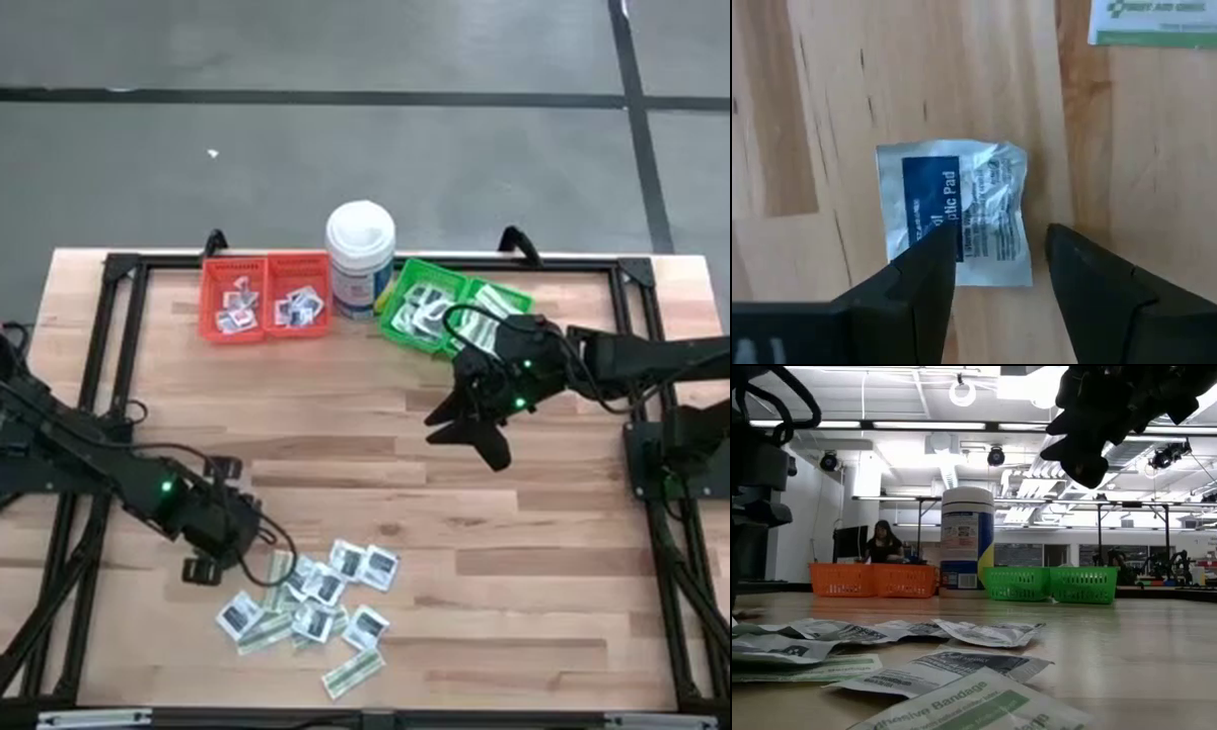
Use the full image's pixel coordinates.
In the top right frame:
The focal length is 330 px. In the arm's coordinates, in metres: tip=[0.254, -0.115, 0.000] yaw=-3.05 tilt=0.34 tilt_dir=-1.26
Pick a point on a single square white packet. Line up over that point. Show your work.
Single square white packet: pixel (955, 210)
Where the gripper would land: (1008, 242)
Error right in the picture: about -0.017 m
Error up in the picture: about 0.011 m
Picture right, in the arm's axes = (cos(yaw), sin(yaw)) = (cos(-3.05), sin(-3.05)) = (-0.996, -0.091)
Picture up, in the arm's axes = (-sin(yaw), cos(yaw)) = (0.091, -0.996)
Move = error right * picture right + error up * picture up = -0.017 * (-0.996, -0.091) + 0.011 * (0.091, -0.996) = (0.018, -0.009) m
Goal = tip + move = (0.254, -0.115) + (0.018, -0.009) = (0.272, -0.124) m
Distance to move = sqrt(0.018^2 + (-0.009)^2) = 0.02012 m
Already lined up (within 0.02 m)? 0.02012 >= 0.02, so no
